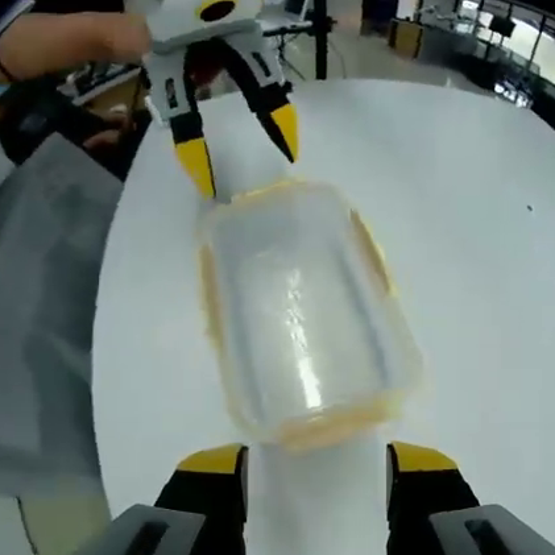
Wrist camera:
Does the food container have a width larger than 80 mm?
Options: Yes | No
Yes
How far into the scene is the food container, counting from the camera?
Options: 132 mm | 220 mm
220 mm
